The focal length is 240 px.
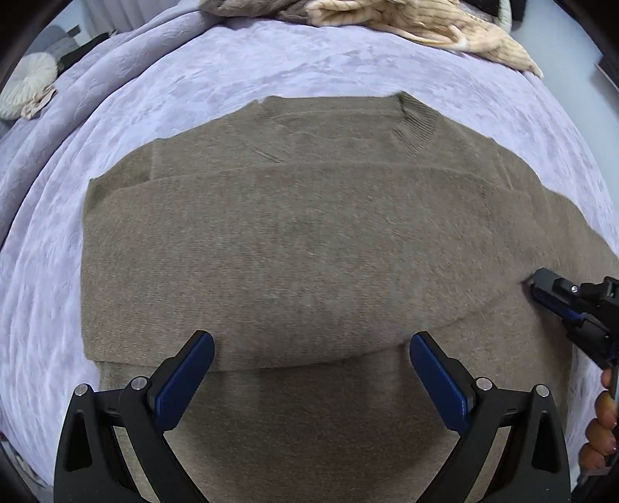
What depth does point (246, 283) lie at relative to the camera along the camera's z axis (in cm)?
13.5

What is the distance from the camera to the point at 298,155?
0.537 ft

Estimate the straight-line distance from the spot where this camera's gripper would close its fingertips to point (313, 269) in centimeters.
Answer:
3.2

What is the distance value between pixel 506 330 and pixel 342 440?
5.20 inches

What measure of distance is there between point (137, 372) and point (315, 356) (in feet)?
0.397

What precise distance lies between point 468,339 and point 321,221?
0.400 feet

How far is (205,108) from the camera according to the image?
0.596 feet

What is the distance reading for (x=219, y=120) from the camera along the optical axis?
17.4 centimetres

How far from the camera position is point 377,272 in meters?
0.137

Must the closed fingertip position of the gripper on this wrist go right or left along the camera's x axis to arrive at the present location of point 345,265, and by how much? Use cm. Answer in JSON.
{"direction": "right", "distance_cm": 2.0}

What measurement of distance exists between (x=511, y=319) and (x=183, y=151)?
11.35 inches

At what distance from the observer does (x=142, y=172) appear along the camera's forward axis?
0.158 metres

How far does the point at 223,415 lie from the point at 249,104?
0.243m

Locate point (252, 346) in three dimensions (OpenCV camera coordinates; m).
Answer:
(-0.032, 0.046, 0.124)

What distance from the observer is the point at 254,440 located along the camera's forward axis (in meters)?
0.106

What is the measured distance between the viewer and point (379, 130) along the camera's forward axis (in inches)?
6.63

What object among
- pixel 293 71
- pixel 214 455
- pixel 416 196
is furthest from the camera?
pixel 293 71

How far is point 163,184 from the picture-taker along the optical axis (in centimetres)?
15.4

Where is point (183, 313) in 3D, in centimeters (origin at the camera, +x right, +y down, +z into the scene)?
(-7.8, 3.0, 12.8)

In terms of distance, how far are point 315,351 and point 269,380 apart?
31 mm

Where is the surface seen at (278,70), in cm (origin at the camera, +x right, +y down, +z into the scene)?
(-3.6, -21.1, 19.7)

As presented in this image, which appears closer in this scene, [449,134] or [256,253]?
[256,253]

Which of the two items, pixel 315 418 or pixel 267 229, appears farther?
pixel 267 229

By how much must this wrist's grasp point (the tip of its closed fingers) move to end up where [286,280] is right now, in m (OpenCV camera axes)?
(-0.014, -0.025, 0.005)

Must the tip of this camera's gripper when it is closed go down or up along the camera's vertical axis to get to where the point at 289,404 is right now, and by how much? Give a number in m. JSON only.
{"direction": "down", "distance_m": 0.042}

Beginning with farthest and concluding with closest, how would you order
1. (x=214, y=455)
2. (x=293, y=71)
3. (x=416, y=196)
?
(x=293, y=71) > (x=416, y=196) > (x=214, y=455)
